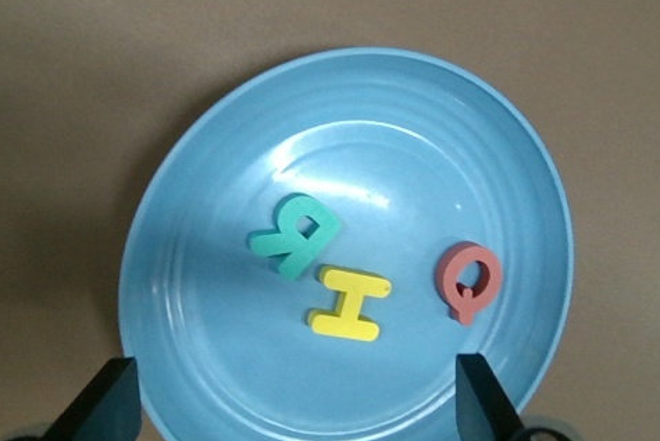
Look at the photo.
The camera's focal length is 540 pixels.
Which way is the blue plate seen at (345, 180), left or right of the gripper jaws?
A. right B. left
A
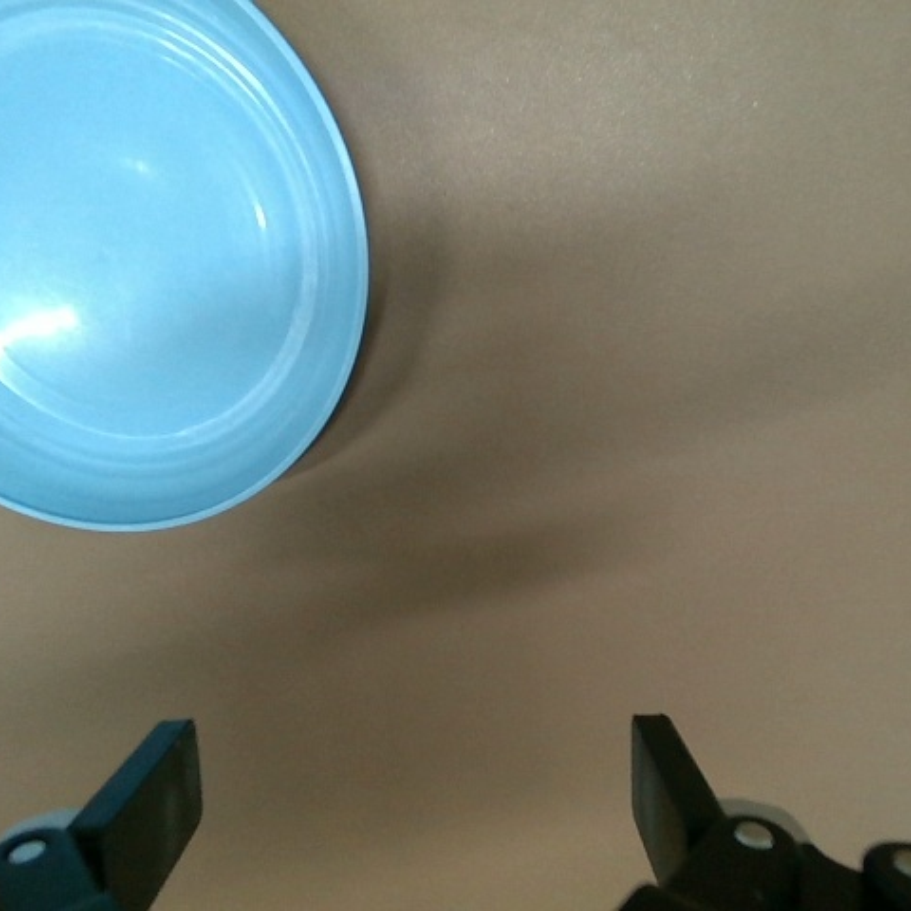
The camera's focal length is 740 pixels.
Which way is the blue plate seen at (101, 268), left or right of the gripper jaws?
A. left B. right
A
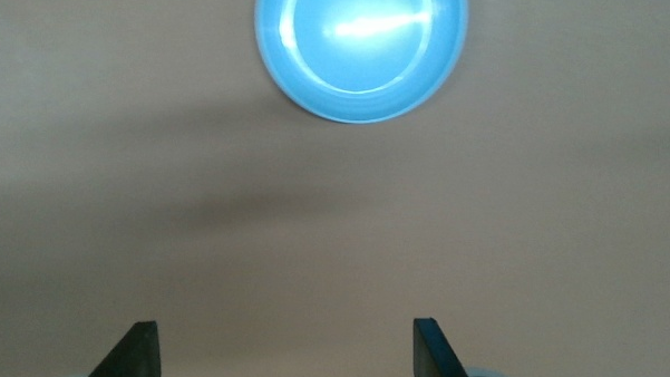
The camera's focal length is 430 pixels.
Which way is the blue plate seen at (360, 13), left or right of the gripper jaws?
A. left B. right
B
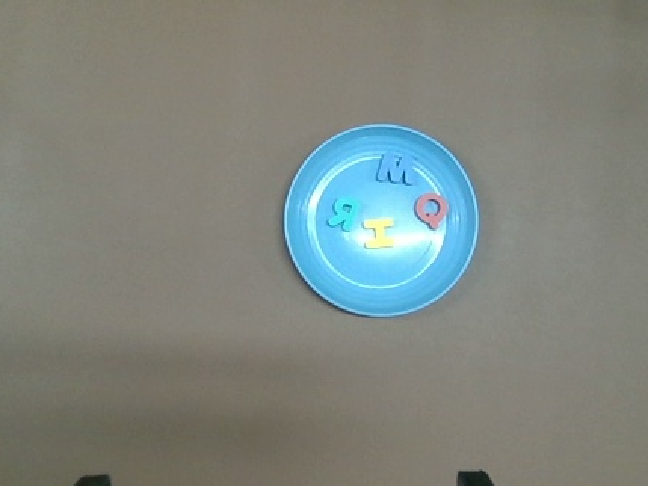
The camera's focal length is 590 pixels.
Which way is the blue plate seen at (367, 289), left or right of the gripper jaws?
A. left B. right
B
